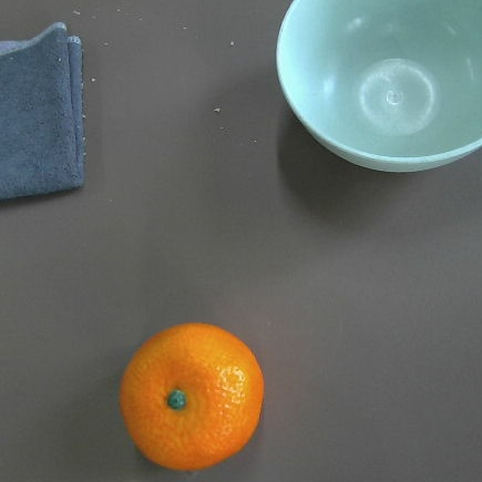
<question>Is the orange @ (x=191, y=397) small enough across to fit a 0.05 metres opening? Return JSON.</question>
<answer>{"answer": false}</answer>
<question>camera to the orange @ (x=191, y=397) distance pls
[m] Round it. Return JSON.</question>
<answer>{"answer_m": 0.24}</answer>
